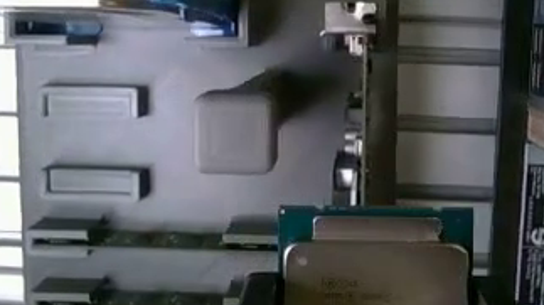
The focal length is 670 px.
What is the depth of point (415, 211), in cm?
14.9
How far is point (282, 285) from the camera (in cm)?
14.2
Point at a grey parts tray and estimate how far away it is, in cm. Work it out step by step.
Pixel: (140, 176)
Endpoints: (18, 140), (394, 135)
Size in the image = √((394 - 18)² + (140 - 135)²) = 376 px
Actual size ≈ 21.5 cm
Distance = focal length · actual size / size in the image = 670 · 21.5 / 376 = 38.3 cm
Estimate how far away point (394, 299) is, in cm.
13.9
